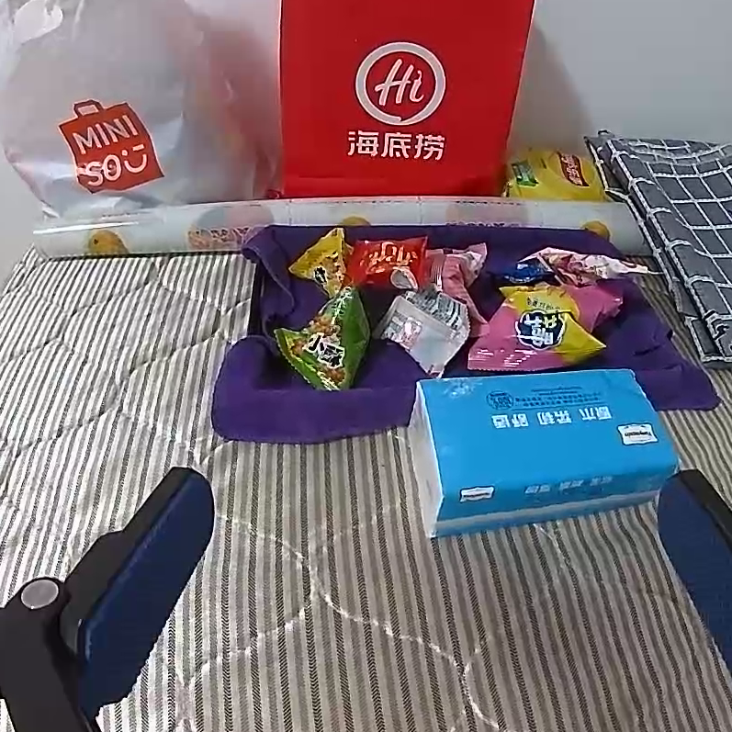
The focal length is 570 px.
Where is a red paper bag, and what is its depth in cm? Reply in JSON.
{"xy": [401, 53], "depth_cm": 47.9}
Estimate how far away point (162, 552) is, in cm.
8.3
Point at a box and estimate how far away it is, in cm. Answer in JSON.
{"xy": [503, 451], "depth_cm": 31.4}
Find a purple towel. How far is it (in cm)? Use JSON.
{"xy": [259, 401], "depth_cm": 35.2}
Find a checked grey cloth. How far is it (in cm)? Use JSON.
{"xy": [692, 198], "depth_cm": 60.6}
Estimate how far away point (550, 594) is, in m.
0.30
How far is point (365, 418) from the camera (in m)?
0.37
